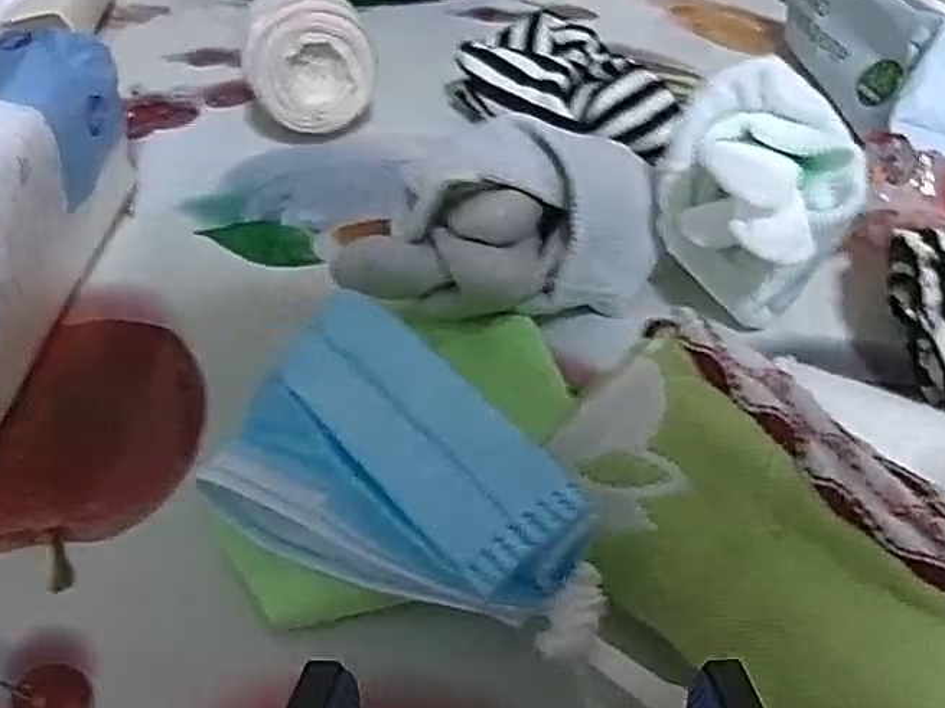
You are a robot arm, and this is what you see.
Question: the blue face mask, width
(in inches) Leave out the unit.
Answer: 1.6

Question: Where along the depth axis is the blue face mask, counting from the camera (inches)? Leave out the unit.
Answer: 6.0

